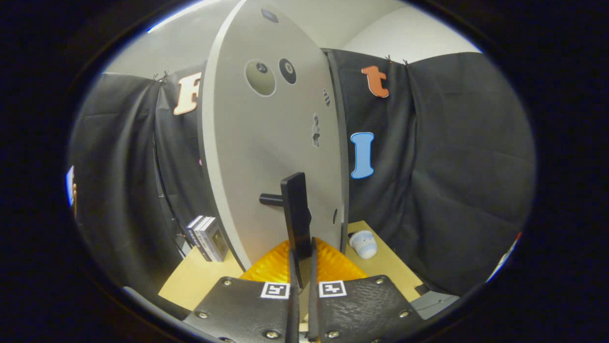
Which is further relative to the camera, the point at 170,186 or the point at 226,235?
the point at 170,186

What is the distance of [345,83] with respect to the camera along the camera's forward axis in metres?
0.65

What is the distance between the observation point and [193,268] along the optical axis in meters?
0.53

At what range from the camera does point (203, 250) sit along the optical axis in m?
0.60

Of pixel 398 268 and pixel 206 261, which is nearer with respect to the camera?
pixel 398 268

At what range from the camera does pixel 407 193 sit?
0.83 meters

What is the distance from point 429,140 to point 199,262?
58.25 inches

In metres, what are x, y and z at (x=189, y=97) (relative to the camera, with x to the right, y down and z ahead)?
(-0.606, -0.453, 0.596)

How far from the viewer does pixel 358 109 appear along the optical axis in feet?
2.25

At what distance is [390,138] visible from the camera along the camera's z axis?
2.420 ft

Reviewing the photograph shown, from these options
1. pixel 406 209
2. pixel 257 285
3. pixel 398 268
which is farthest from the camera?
pixel 406 209

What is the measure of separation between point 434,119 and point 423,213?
0.62 m

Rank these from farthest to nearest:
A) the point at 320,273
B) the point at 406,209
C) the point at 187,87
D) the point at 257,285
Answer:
the point at 406,209
the point at 187,87
the point at 320,273
the point at 257,285

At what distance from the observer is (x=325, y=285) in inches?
2.49

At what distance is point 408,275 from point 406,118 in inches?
33.55

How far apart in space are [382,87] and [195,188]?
1.14 m

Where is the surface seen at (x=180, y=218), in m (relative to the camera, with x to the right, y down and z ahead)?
(-0.724, 0.304, 0.690)

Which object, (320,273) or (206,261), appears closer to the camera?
(320,273)

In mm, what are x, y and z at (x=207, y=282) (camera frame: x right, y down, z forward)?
(-453, 575, 453)

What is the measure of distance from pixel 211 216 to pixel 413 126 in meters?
1.25

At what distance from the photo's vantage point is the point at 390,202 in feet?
2.65

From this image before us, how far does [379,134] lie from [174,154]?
106.1cm

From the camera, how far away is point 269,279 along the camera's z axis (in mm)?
74
